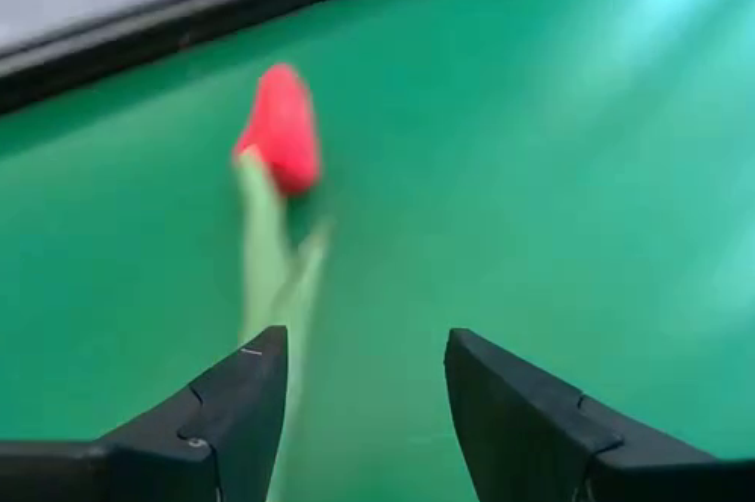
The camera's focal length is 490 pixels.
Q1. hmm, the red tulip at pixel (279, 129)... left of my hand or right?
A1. left

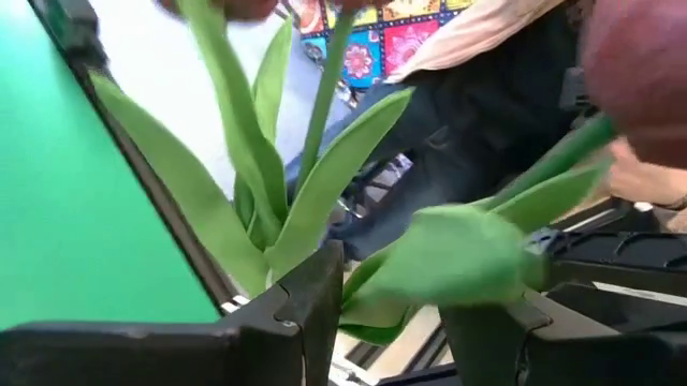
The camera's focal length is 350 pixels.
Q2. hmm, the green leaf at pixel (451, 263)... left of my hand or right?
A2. right

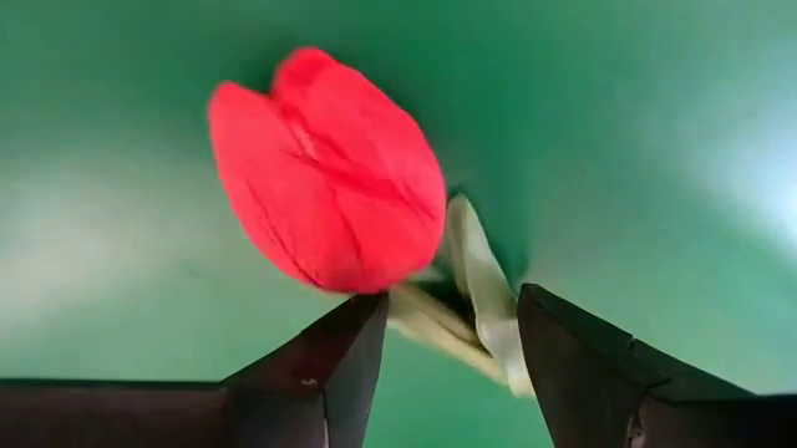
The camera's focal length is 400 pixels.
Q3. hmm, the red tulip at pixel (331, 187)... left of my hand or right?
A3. left

